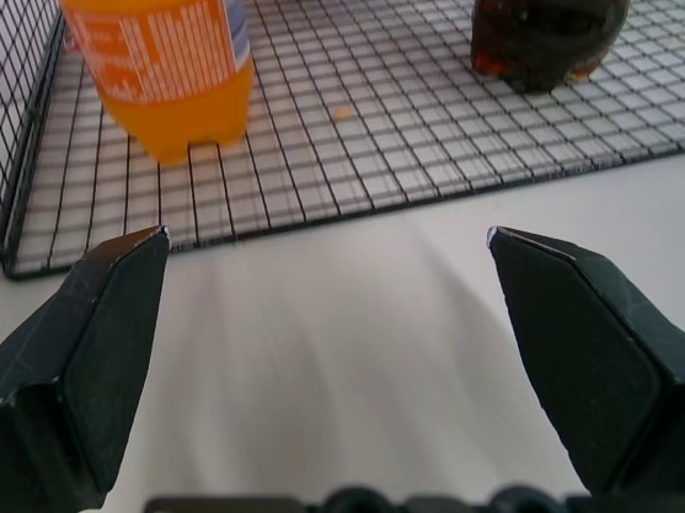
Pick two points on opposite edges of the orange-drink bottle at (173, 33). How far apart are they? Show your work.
True span ≈ 6.1 cm
Endpoints: (79, 48), (246, 22)
Span in pixels = √((246 − 79)² + (48 − 22)²) = 169 px
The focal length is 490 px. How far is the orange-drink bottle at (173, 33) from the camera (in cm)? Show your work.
Distance = focal length × true span / span in pixels = 490 × 6.1 / 169 = 17.7 cm
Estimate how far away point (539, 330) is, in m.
0.085
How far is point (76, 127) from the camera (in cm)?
23.1
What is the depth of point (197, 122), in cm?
19.4
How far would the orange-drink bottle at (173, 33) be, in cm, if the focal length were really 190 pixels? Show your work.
Distance = focal length × true span / span in pixels = 190 × 6.1 / 169 = 6.9 cm
